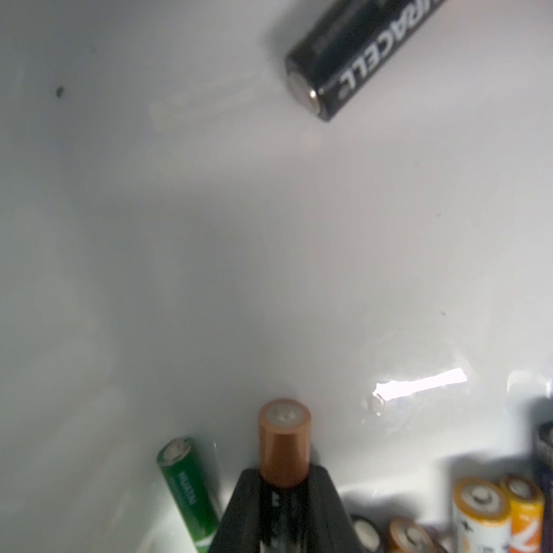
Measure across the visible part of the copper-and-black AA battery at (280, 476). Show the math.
Physical size ≈ 1.3 cm
Edges: (260, 476), (308, 476)
Size in pixels = 308 − 260 = 48 px
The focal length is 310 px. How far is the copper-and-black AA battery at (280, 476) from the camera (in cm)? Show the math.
Depth = focal length × physical size ÷ size in pixels = 310 × 1.3 ÷ 48 = 8.4 cm
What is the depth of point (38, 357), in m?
0.086
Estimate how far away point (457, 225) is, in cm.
7.2
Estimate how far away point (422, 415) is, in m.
0.087
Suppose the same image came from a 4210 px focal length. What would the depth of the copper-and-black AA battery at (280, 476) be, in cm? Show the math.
Depth = focal length × physical size ÷ size in pixels = 4210 × 1.3 ÷ 48 = 114.0 cm
